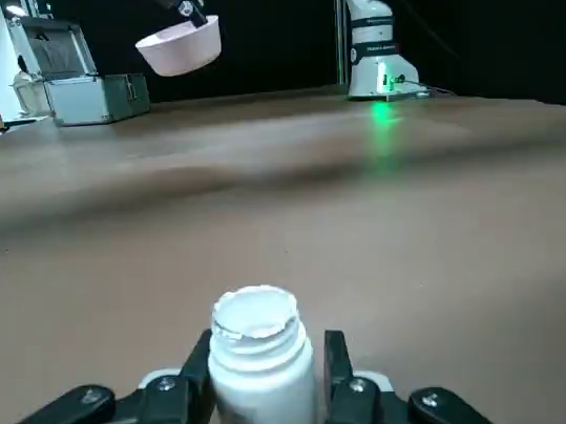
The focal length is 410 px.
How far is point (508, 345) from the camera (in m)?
0.179
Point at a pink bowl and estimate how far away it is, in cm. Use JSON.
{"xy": [181, 48], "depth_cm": 47.8}
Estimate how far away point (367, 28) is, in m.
1.077
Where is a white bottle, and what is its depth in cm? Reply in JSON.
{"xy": [259, 362], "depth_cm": 11.7}
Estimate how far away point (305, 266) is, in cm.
26.4
